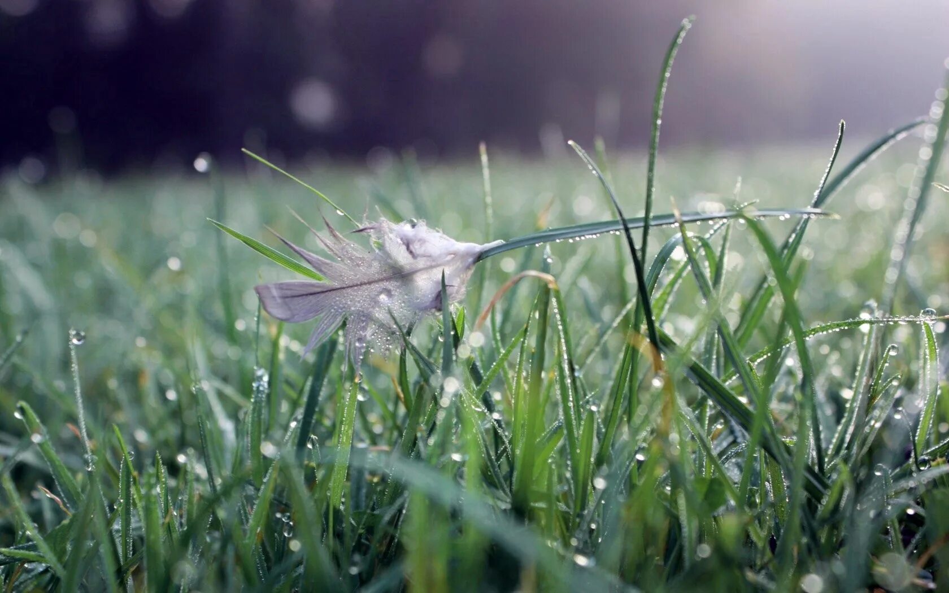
So how far is the white feather @ column 373, row 283 from the curved grass blade @ column 637, row 224?
0.052 metres

Determine the physical width of the white feather @ column 373, row 283.
0.023 metres

From the image, estimate how long the white feather @ column 373, row 283 really is.
0.046 metres

The curved grass blade @ column 637, row 224, length end to end?
0.065 metres

Can you tell how far the curved grass blade @ column 637, row 224 is from the camera?
0.205 metres

